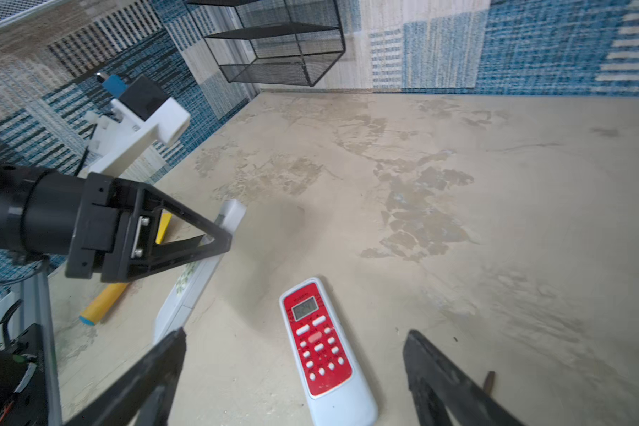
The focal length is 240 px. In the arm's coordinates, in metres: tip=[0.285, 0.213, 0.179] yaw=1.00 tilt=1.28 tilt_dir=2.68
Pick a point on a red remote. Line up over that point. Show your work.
Red remote: pixel (341, 402)
Where the gripper would land: (353, 410)
Offset right in the picture: about -0.010 m
Offset up in the picture: about 0.006 m
Picture right, in the arm's axes = (cos(yaw), sin(yaw)) = (cos(1.00), sin(1.00)) = (0.540, 0.841)
Picture up, in the arm's axes = (-sin(yaw), cos(yaw)) = (-0.841, 0.540)
Move = offset right * picture right + offset up * picture up = -0.010 * (0.540, 0.841) + 0.006 * (-0.841, 0.540) = (-0.010, -0.005) m
Goal = tip + move = (0.285, 0.213) + (-0.010, -0.005) = (0.275, 0.208) m
Length of the move = sqrt((-0.010)^2 + (-0.005)^2) = 0.011 m
Lined up before moving (within 0.02 m)? 0.011 < 0.02, so yes
